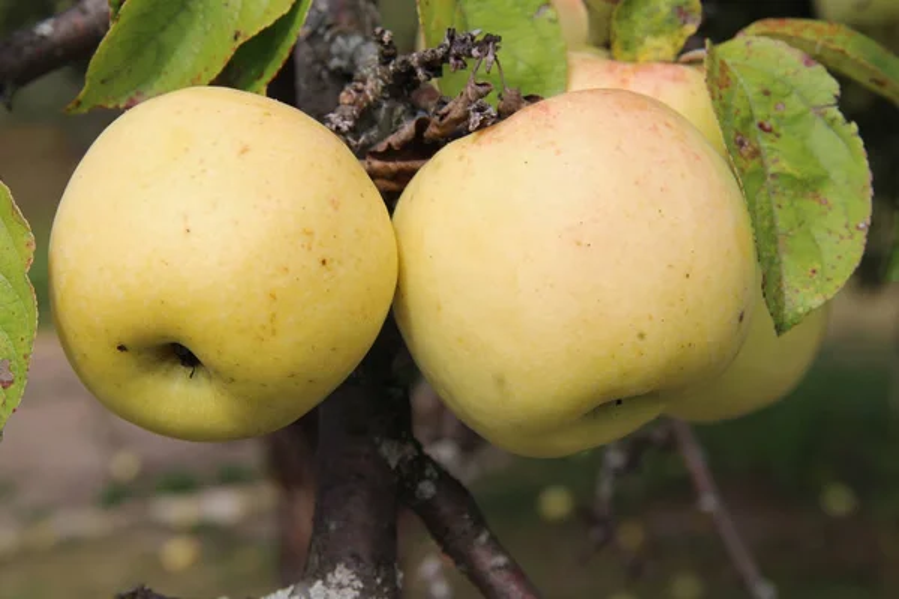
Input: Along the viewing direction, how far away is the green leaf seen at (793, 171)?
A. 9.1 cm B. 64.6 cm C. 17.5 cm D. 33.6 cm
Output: D.
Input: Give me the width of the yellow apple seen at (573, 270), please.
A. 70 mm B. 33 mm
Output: A.
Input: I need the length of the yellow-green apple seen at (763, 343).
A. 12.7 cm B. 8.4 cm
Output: B.
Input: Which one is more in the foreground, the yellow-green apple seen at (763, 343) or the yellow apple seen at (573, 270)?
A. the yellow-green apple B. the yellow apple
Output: B.
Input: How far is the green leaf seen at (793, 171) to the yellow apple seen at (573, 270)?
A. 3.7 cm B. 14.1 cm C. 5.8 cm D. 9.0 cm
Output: C.
